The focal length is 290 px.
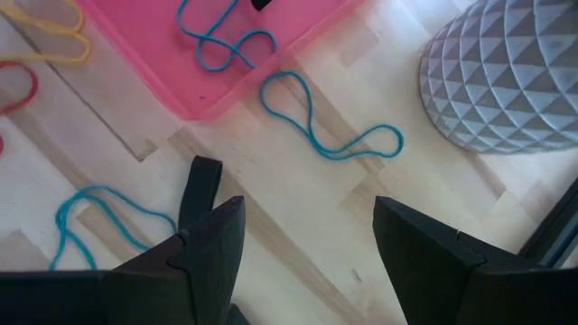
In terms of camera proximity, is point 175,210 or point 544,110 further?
point 175,210

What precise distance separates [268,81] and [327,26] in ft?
0.240

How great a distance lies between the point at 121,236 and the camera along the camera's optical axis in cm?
21.3

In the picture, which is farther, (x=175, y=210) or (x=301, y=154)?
(x=301, y=154)

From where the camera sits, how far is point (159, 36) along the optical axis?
9.02 inches

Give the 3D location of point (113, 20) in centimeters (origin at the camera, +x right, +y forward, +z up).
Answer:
(-13.5, 22.4, 11.0)

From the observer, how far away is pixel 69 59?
217mm

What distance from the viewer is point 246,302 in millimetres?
224

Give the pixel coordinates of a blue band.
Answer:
[316,144]

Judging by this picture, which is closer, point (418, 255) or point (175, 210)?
point (418, 255)

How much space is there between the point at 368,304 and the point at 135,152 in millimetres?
221

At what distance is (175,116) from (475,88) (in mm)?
219

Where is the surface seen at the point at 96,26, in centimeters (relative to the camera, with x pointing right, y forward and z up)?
(-14.6, 22.2, 10.4)

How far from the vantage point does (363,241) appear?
0.245 m

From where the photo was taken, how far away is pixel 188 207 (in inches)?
8.13

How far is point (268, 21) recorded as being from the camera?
0.803 feet

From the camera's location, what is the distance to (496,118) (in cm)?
20.1
